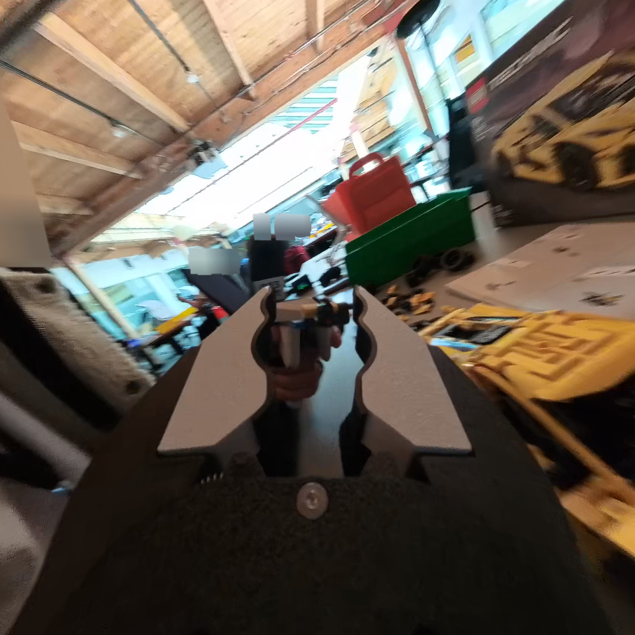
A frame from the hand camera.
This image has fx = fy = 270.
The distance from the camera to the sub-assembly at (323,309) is 168 millimeters.
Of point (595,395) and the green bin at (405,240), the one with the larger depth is the green bin at (405,240).
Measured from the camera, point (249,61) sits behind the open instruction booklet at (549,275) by 3539 millimeters.
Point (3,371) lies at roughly 223 millimeters from the camera.
